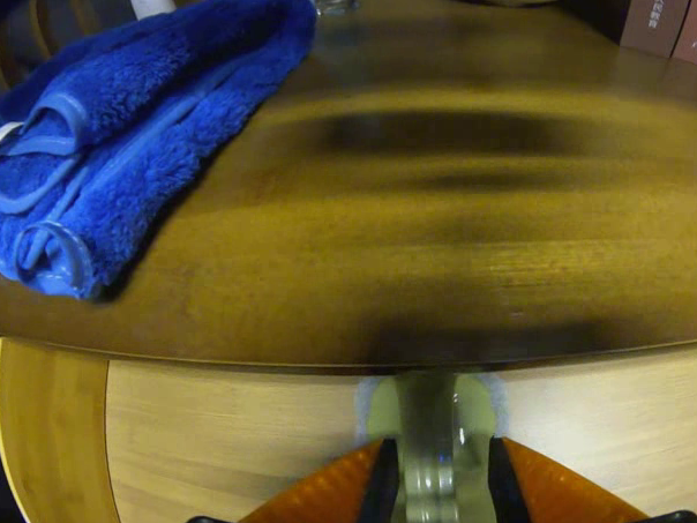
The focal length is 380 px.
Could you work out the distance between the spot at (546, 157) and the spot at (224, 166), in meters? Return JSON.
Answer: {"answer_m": 0.114}
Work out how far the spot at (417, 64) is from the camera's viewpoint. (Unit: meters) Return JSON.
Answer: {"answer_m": 0.150}
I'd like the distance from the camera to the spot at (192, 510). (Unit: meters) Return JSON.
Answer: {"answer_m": 0.178}
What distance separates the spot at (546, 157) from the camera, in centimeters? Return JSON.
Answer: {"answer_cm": 10.4}
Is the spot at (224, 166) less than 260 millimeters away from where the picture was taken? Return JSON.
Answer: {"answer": true}
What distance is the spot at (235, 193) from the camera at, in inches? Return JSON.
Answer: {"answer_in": 5.0}
